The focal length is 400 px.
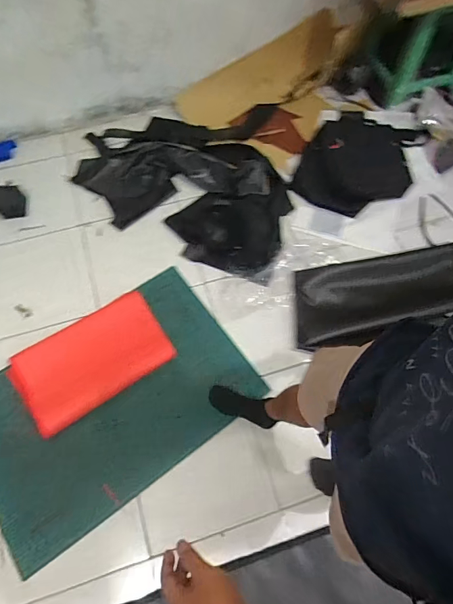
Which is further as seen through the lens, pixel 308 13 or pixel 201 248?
pixel 308 13

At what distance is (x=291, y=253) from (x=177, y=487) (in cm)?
90.4

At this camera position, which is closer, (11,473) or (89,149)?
(11,473)

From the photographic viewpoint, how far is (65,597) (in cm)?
109.8

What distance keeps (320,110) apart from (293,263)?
2.978ft

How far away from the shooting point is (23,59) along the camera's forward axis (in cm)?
145.6

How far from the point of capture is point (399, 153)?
1787 mm

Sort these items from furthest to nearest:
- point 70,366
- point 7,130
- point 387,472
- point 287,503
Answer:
point 7,130 → point 70,366 → point 287,503 → point 387,472

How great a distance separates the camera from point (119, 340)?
1388mm

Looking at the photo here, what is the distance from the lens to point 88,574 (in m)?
1.13

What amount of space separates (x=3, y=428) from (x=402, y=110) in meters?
2.08

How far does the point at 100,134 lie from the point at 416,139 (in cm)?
145.1

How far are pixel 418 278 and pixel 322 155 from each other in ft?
2.16

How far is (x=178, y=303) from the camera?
1468 millimetres

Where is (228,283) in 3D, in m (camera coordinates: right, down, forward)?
(0.009, -0.070, 1.494)

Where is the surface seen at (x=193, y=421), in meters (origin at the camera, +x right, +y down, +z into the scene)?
(-0.105, 0.384, 1.285)

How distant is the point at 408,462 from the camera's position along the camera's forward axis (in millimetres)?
315

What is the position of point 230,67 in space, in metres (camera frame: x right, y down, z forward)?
(0.020, -1.079, 1.840)

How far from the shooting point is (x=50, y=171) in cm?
164.8

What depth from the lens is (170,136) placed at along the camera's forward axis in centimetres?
180.3

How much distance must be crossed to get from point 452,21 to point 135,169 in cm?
146.8

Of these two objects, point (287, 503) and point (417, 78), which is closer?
point (287, 503)

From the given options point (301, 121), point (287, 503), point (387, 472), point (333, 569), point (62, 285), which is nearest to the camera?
point (387, 472)
